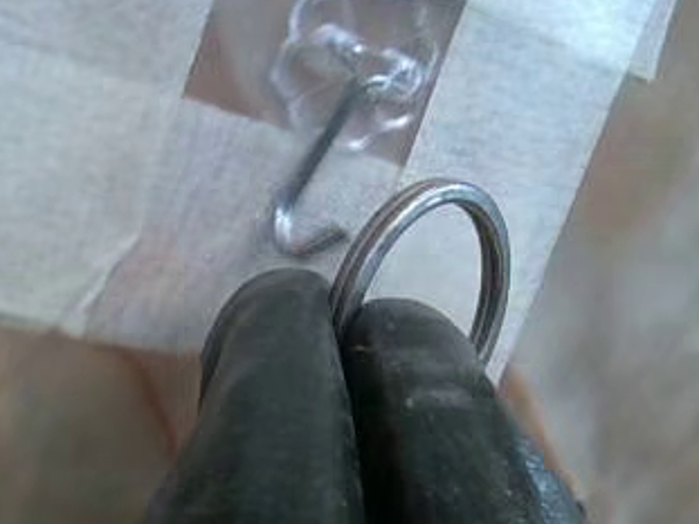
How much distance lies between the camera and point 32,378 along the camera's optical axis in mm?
111

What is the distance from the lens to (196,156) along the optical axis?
0.361 feet

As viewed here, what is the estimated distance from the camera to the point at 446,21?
0.120 metres

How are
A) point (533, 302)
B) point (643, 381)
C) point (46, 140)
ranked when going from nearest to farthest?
point (46, 140) → point (533, 302) → point (643, 381)

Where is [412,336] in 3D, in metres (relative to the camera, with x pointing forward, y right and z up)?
(0.096, 0.006, -0.008)

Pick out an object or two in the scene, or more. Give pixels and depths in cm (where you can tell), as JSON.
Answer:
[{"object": "hook", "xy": [320, 147], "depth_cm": 11.8}, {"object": "key ring", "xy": [428, 259]}]

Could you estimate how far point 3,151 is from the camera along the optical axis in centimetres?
9.8

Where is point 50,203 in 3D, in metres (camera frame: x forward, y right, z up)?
(0.103, -0.035, 0.007)

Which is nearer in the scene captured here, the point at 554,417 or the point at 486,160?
the point at 486,160

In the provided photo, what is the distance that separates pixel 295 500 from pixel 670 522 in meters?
0.159

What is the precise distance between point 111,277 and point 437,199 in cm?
4.4

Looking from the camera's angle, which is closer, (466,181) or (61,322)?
(61,322)

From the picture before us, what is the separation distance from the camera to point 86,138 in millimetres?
102

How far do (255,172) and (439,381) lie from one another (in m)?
0.047

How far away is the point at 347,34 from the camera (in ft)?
0.373

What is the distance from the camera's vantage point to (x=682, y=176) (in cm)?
15.3

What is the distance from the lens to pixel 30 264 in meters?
0.105
